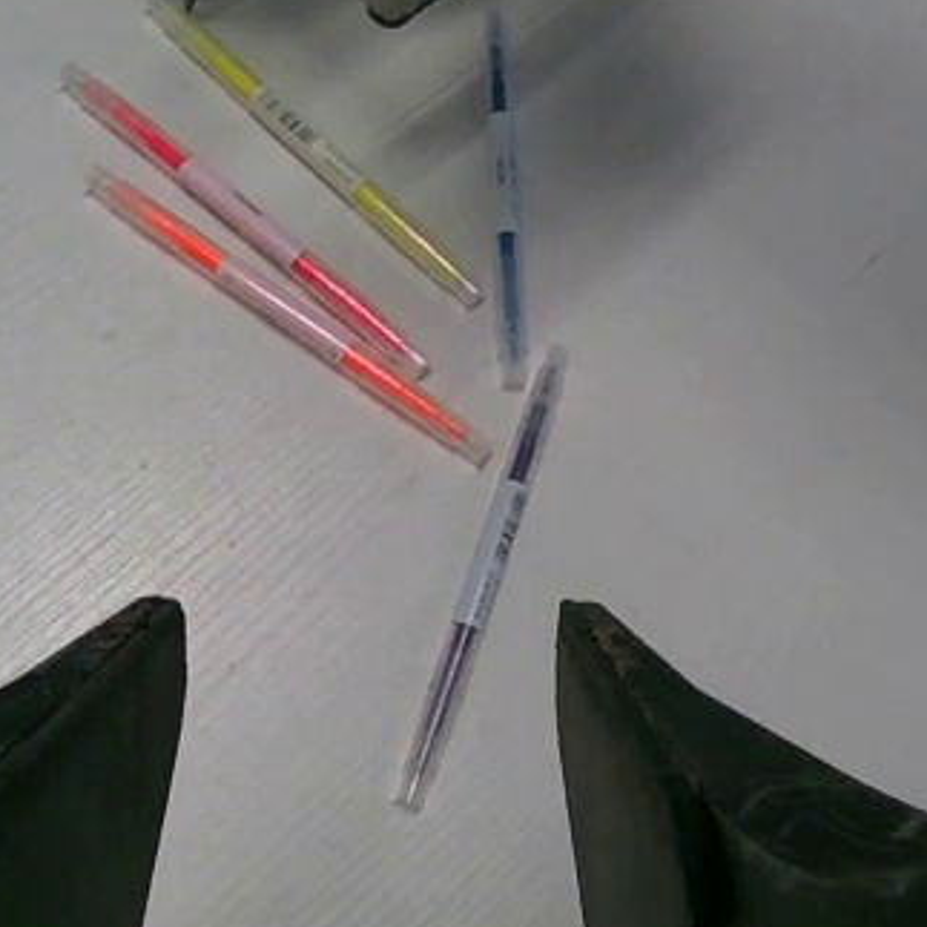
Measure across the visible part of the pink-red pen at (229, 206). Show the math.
Physical size: about 15.7 cm
Edge pixels: (65, 69), (426, 371)
Size in the image = sqrt((426 - 65)^2 + (371 - 69)^2) = 471 px
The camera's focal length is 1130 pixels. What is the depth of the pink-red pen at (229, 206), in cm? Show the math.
Depth = focal length * physical size / size in the image = 1130 * 15.7 / 471 = 37.7 cm
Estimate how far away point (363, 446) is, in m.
0.351
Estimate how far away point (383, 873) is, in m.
0.310
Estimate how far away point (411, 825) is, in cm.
31.6
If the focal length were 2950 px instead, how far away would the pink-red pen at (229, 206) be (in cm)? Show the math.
Depth = focal length * physical size / size in the image = 2950 * 15.7 / 471 = 98.3 cm
